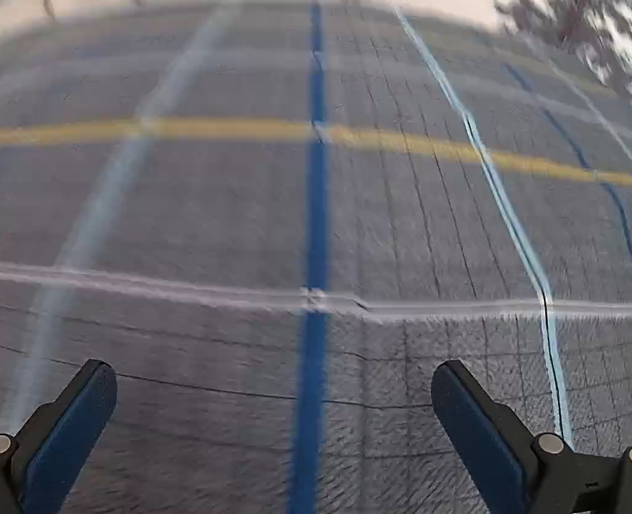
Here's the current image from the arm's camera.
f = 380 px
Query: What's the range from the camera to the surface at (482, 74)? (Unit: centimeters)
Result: The camera is 30.1 cm from the surface at (482, 74).
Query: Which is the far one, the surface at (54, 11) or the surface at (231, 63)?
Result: That's the surface at (54, 11).
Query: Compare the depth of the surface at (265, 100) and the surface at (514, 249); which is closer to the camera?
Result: The surface at (514, 249) is closer to the camera.
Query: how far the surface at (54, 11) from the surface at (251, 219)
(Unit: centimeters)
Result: Approximately 125.0 cm.
